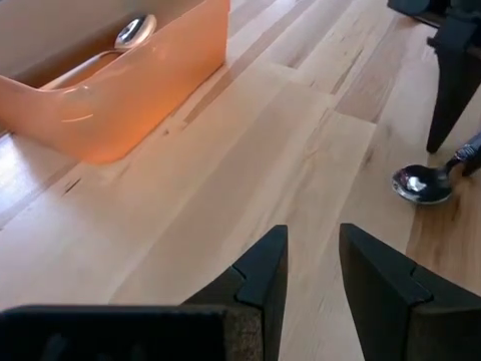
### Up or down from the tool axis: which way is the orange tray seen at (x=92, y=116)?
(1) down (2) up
2

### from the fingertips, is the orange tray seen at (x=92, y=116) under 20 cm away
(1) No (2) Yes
2

